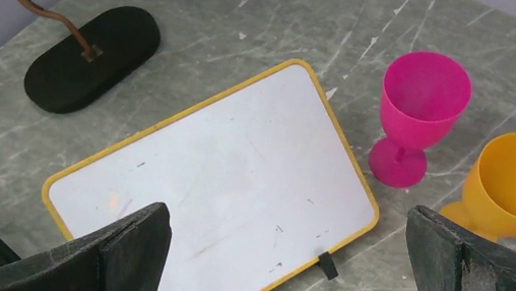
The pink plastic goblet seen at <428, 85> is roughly 0.074 m across.
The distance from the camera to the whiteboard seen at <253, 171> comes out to 0.426 m.
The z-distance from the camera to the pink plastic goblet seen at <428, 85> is 0.419 m.
